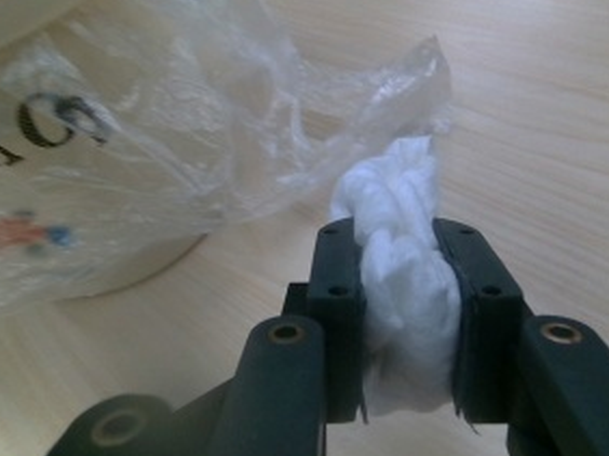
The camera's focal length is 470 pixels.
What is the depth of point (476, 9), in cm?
31.2
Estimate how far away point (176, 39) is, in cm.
18.1
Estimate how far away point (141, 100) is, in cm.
16.6
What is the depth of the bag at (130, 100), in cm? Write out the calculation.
True size ≈ 8.5 cm
Edges: (85, 4), (196, 239)
Apparent size = sqrt((196 - 85)^2 + (239 - 4)^2) = 260 px
Depth = focal length * true size / apparent size = 470 * 8.5 / 260 = 15.4 cm
